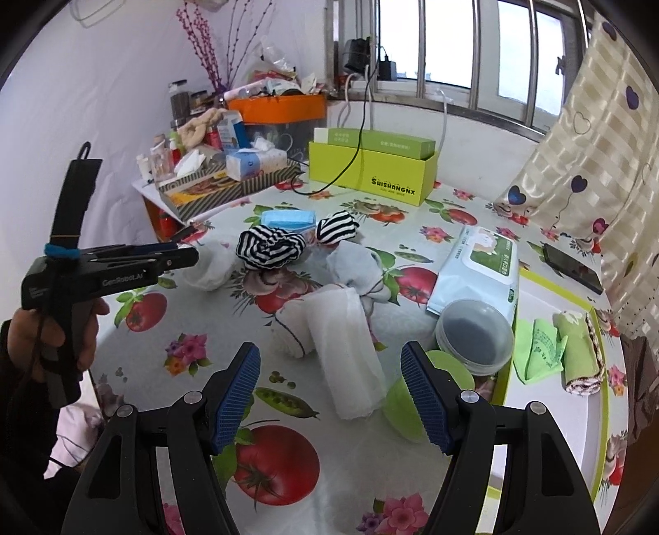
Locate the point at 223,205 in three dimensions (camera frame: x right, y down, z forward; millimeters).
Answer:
(-210, -146, 456)

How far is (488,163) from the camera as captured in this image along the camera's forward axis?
1.482 feet

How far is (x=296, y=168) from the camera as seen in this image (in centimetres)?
56.3

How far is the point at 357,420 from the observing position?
171 millimetres

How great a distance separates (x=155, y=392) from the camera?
17.5cm

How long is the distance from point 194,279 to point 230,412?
223 millimetres

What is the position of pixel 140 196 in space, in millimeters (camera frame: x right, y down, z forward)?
(-789, -347, 804)

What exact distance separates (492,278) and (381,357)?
13.0cm

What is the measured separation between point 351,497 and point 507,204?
0.60m

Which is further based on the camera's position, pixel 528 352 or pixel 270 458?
pixel 528 352

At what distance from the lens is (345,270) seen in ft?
0.80

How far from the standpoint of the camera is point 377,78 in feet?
1.68

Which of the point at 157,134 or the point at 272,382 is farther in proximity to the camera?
the point at 157,134

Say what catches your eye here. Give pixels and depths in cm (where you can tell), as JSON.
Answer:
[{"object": "white tray", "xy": [575, 429]}, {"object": "grey lidded tub", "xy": [474, 335], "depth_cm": 16.7}, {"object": "green bowl", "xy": [403, 413], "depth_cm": 13.9}, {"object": "phone", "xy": [572, 267]}, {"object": "rolled white towel", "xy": [346, 345], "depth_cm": 17.7}, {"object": "lime box", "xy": [370, 177], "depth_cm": 47.1}]

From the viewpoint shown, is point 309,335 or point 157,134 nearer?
point 309,335

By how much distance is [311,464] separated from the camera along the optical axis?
14.5cm

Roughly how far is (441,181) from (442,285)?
1.481 ft

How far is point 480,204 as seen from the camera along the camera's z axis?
488mm
